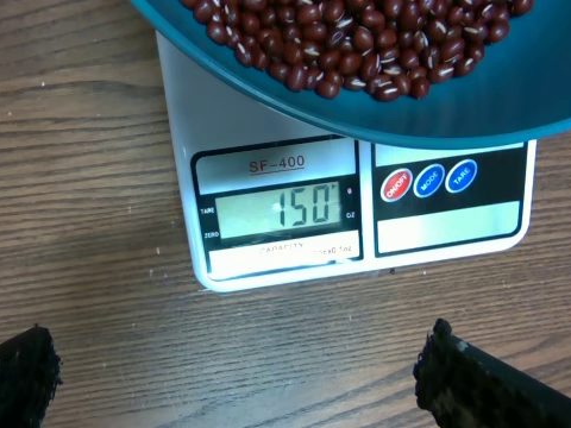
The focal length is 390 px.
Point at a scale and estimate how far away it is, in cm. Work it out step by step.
Position in the image: (314, 203)
Endpoints: (175, 159), (498, 250)
Apparent size = sqrt((498 - 175)^2 + (250 - 159)^2) = 336 px
Physical size: about 15.0 cm
Depth = focal length * physical size / apparent size = 390 * 15.0 / 336 = 17.4 cm
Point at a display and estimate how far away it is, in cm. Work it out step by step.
Position in the image: (281, 209)
Endpoints: (218, 218), (340, 202)
Apparent size = sqrt((340 - 218)^2 + (218 - 202)^2) = 123 px
Physical size: about 5.2 cm
Depth = focal length * physical size / apparent size = 390 * 5.2 / 123 = 16.5 cm
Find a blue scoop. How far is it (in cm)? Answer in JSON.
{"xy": [545, 85], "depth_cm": 9.9}
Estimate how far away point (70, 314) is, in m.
0.180
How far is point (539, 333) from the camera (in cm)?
19.9
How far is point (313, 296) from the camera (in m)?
0.188
